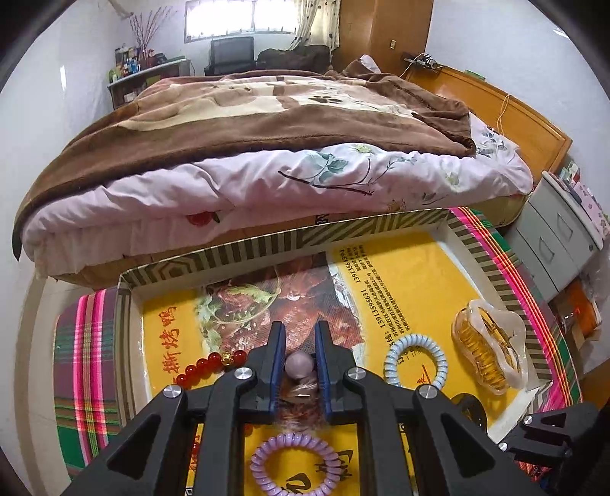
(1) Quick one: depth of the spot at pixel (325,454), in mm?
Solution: 106 mm
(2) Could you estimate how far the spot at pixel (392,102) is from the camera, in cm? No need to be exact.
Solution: 99 cm
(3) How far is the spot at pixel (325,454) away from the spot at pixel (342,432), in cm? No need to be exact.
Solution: 2 cm
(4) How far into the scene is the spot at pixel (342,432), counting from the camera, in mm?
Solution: 120 mm
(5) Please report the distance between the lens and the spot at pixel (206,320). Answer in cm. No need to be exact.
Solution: 16 cm
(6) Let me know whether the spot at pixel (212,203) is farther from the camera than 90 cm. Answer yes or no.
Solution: No
